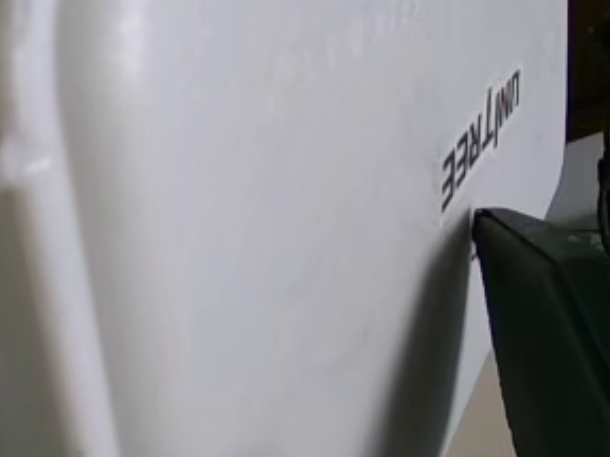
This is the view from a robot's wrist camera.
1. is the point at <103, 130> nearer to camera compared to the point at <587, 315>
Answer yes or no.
yes
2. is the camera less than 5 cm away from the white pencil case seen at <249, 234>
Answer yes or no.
no
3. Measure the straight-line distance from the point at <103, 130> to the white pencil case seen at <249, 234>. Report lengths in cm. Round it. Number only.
2
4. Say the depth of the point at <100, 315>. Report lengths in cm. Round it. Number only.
6
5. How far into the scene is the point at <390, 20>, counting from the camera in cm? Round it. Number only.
10
